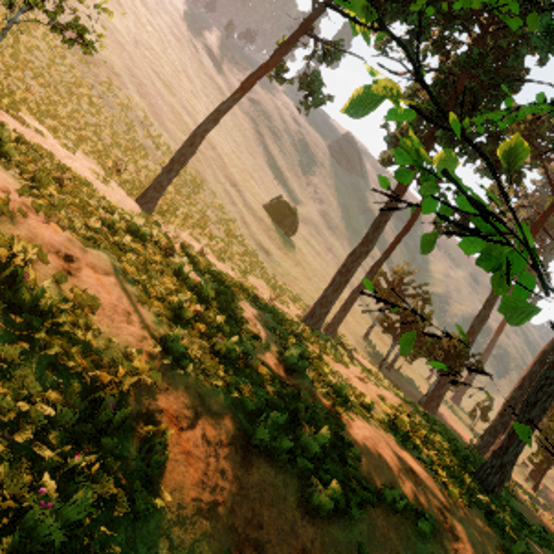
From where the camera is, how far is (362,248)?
28513 millimetres

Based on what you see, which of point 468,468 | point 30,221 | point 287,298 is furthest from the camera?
point 287,298

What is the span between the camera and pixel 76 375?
297 inches

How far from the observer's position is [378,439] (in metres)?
12.9

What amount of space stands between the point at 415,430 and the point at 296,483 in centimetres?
721

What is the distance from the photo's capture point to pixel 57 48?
3335 cm

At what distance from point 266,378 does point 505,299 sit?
810 cm

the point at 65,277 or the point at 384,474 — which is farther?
the point at 384,474

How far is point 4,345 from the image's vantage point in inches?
274

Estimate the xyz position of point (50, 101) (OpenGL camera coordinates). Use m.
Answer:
(-10.31, 8.13, -26.48)

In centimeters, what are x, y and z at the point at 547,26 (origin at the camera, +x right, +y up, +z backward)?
(865, 803, -1763)

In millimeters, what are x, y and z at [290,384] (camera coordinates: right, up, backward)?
(310, -2108, -12284)

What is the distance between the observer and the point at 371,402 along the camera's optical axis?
15.1m

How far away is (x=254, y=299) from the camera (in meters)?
17.9

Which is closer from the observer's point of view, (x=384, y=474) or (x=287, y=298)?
(x=384, y=474)

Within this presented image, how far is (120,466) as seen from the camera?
7178 mm

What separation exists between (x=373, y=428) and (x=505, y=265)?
10.1 meters

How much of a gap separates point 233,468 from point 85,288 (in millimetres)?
3456

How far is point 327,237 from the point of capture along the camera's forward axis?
7934 centimetres

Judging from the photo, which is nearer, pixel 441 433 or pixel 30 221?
pixel 30 221

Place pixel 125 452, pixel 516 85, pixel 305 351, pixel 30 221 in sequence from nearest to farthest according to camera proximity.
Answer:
pixel 125 452
pixel 30 221
pixel 305 351
pixel 516 85

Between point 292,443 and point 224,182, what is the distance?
38.6 m

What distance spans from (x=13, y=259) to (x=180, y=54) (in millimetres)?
75955
